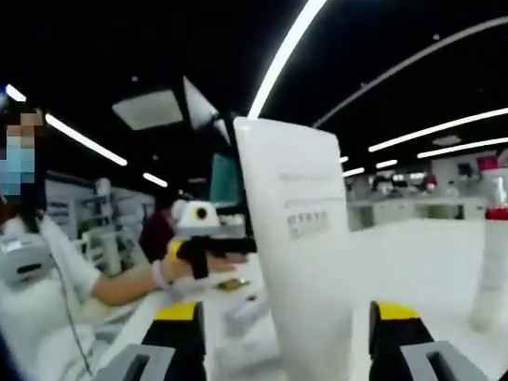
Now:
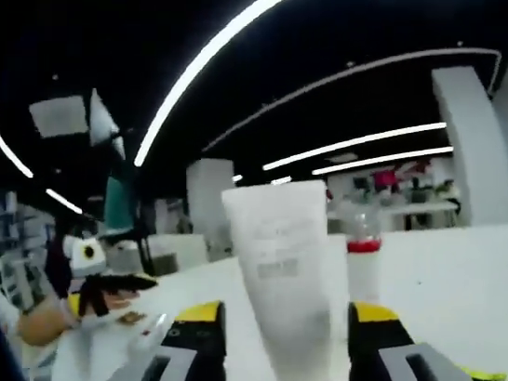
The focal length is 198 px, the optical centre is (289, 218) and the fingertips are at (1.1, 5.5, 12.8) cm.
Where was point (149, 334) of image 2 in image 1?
[255, 299]
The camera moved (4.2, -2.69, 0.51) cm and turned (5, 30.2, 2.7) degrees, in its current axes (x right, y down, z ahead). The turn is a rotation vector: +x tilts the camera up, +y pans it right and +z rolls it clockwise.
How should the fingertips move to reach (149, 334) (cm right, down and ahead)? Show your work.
Same point in image 1: (255, 299)
Lens distortion: too large to triangulate
Estimated depth ≈ 18.8 cm
Right of the camera ≈ -19.5 cm
Down from the camera ≈ 16.1 cm
Offset = (right, down, depth) − fingertips = (-19.5, 16.1, 18.8) − (1.1, 5.5, 12.8) = (-20.6, 10.6, 6.0) cm
Between the fingers? no
